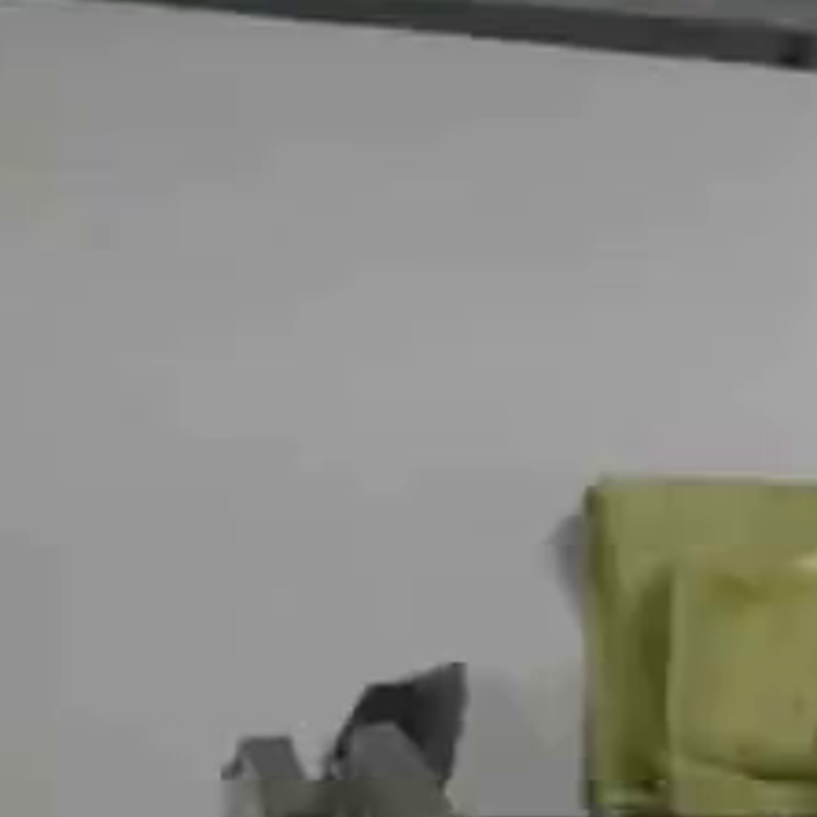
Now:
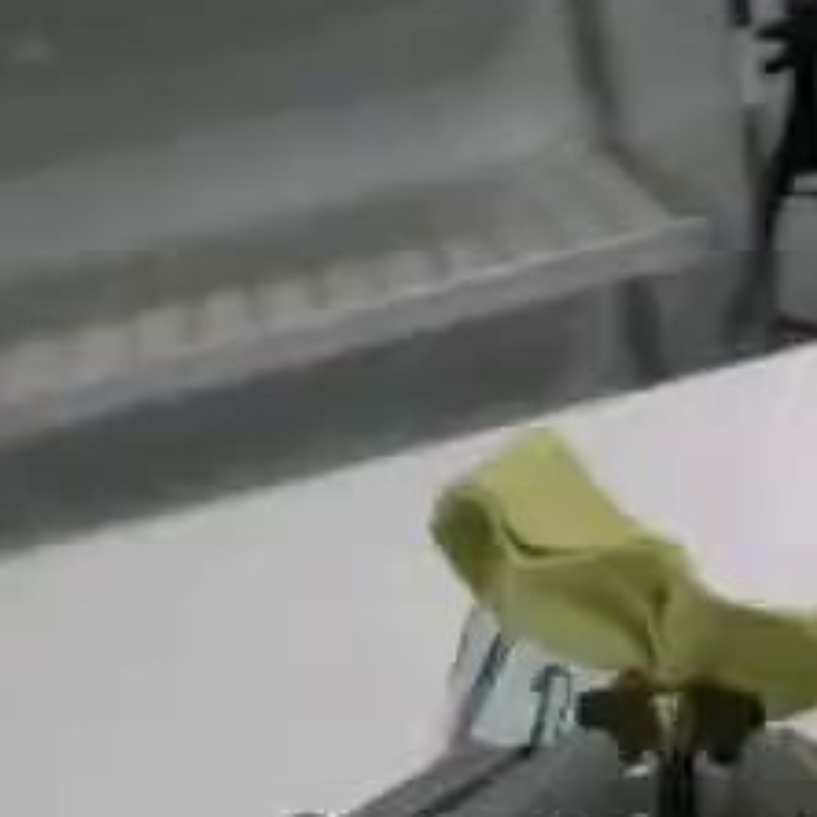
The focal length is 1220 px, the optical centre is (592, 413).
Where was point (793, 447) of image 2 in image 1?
out of view
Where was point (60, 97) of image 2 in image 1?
out of view
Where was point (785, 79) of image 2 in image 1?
out of view
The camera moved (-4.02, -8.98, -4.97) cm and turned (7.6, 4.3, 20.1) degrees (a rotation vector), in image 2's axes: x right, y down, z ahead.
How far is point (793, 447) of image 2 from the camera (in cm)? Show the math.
Same point in image 1: out of view, so can't triangulate
Depth ≈ 58.6 cm
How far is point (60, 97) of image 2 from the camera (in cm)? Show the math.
Same point in image 1: out of view, so can't triangulate
Depth ≈ 128.3 cm
